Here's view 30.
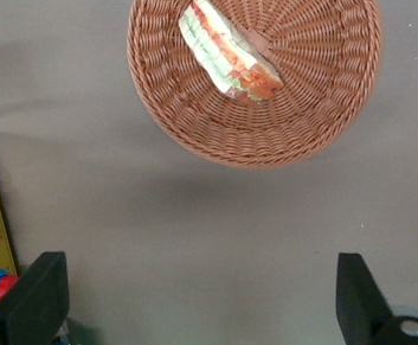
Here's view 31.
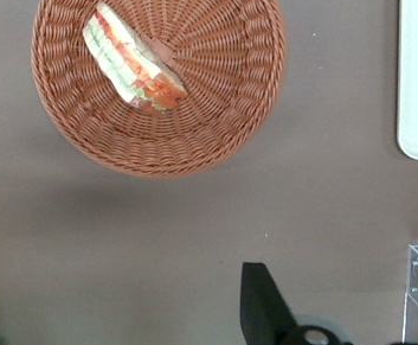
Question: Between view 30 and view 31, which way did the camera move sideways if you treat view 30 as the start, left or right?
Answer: right

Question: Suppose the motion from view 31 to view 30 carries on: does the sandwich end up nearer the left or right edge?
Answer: right

